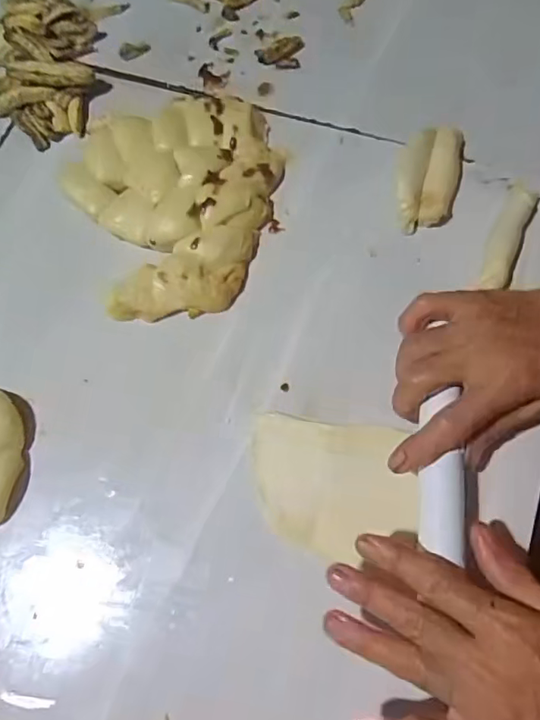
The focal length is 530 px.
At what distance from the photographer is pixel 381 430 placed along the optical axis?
0.37 meters

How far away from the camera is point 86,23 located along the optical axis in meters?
0.50

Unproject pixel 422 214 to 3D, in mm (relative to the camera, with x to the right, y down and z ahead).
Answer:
(116, -112, 407)

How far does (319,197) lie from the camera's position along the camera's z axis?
43.0cm

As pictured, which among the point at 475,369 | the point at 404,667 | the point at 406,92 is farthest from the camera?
the point at 406,92

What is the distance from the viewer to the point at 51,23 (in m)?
0.49

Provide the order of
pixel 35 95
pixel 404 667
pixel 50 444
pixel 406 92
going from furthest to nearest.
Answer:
pixel 406 92 > pixel 35 95 > pixel 50 444 > pixel 404 667

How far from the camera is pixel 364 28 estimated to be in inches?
19.69

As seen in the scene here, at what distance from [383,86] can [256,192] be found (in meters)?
0.24

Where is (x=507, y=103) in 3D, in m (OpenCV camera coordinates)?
(0.250, -0.271, 0.560)

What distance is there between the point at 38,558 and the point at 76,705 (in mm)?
91

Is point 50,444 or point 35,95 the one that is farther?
point 35,95

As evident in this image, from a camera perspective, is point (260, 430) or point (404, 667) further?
point (260, 430)

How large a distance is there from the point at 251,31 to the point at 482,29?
22.5cm

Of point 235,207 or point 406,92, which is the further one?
point 406,92

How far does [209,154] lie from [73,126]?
14.2cm

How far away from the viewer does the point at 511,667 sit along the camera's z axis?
0.26 metres

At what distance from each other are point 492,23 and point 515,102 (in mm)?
83

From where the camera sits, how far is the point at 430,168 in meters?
0.41

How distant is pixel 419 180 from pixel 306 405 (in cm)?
19.1

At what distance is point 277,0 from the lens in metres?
0.51

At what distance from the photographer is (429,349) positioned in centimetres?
32.8

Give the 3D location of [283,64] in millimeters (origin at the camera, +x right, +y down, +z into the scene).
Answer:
(12, -267, 478)
